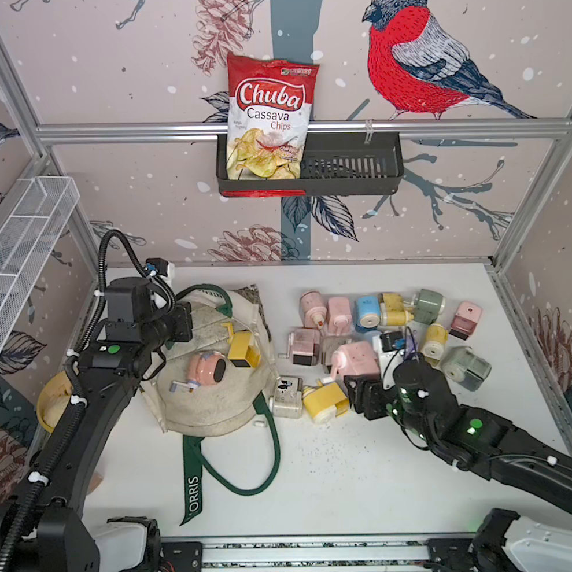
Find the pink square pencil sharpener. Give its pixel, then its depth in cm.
(466, 317), 102.4 cm
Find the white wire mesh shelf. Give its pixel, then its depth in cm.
(18, 246), 84.1 cm
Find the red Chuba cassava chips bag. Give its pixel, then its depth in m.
(266, 140), 0.878 m
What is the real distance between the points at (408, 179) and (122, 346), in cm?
83.5
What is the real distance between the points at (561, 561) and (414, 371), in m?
0.307
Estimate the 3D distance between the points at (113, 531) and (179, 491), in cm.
26.8
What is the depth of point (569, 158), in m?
0.984
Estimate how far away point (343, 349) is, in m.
0.787
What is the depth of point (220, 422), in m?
0.922
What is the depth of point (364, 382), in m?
0.704
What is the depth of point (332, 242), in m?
1.232
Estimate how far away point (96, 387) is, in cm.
52.3
